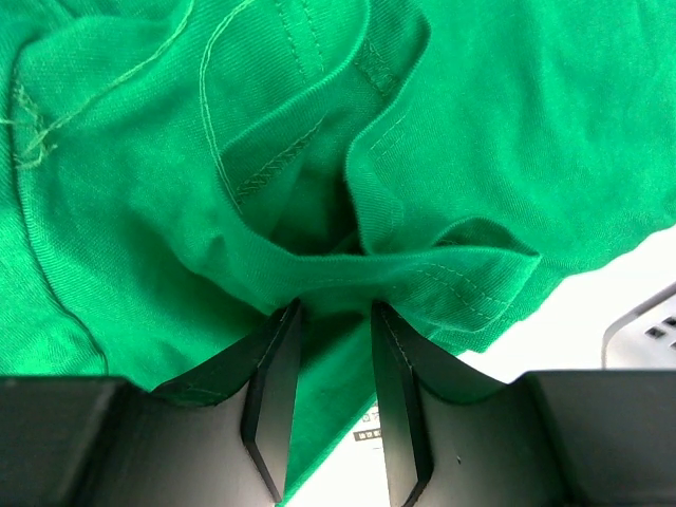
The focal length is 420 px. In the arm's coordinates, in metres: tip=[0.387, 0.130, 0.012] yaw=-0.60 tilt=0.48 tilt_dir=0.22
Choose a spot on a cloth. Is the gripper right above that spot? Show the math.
Cloth: pixel (214, 163)
Spot straight below the gripper: (334, 310)
Error right in the image ≈ -0.033 m
Error up in the image ≈ 0.054 m
Image right, in the arm's axes = (cos(yaw), sin(yaw)) = (cos(-0.60), sin(-0.60)) = (0.825, -0.565)
Image up, in the arm's axes = (-sin(yaw), cos(yaw)) = (0.565, 0.825)
Move = error right · image right + error up · image up = -0.033 · (0.825, -0.565) + 0.054 · (0.565, 0.825) = (0.003, 0.063) m
Goal = tip + move = (0.387, 0.130) + (0.003, 0.063) = (0.390, 0.193) m
Distance to move = √(0.003² + 0.063²) = 0.063 m
Lined up (within 0.02 m)? 0.063 ≥ 0.02, so no
